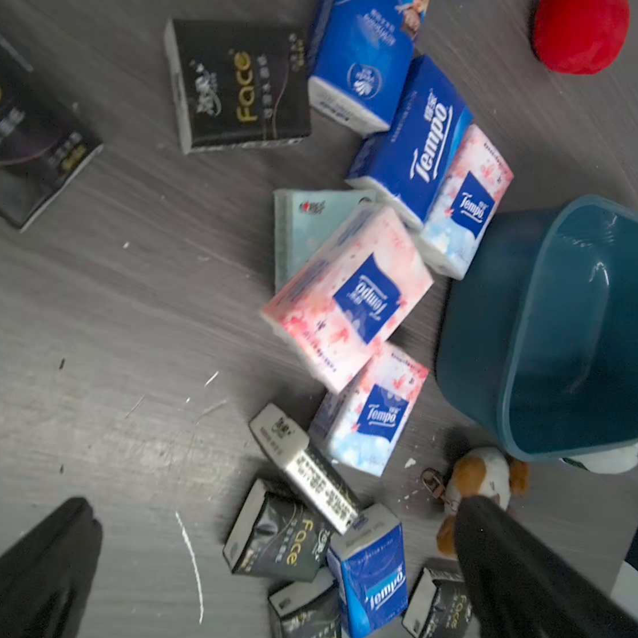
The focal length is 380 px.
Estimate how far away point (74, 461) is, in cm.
18.7
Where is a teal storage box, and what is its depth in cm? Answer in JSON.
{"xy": [566, 319], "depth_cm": 35.1}
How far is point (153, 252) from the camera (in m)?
0.187
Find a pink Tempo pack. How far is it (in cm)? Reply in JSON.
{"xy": [348, 297], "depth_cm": 17.1}
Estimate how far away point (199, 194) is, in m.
0.192
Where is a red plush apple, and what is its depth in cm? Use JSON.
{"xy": [581, 21], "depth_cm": 25.3}
